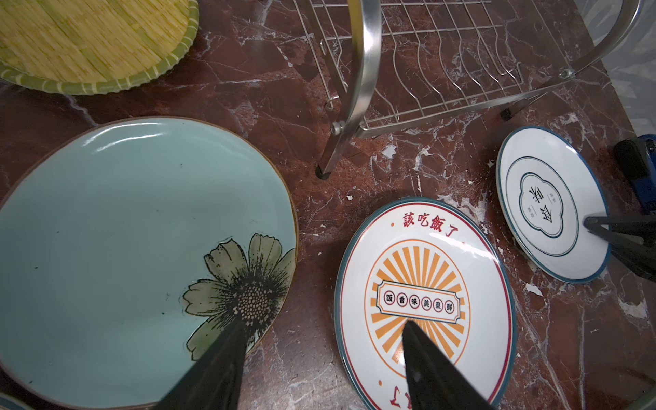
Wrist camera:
how far left right up down to get on the yellow ribbed plate at 73,46 Answer: 21.4 cm left, then 11.3 cm up
How far off are the gripper fingertips from the white orange-sunburst plate at 422,271? Answer: roughly 18.3 cm
How far must I push the gripper forward so the fingertips line up with the teal plate at 149,232? Answer: roughly 9.5 cm
